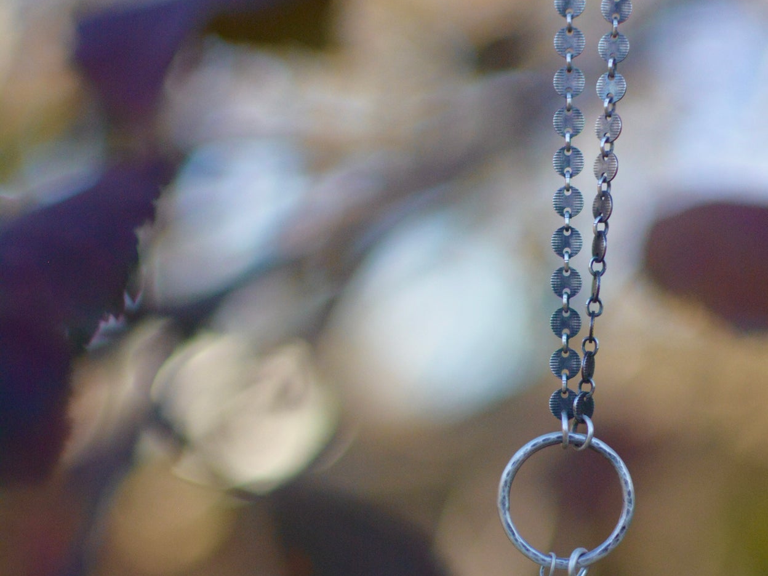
Prompt: Please check if the hammered silver ring seen at (581, 446)'s width goes beyond 4 cm.
Response: no

Prompt: I want to know how far the hammered silver ring seen at (581, 446) is from the camera. I need it in cm.
Response: The camera is 15.9 cm from the hammered silver ring seen at (581, 446).

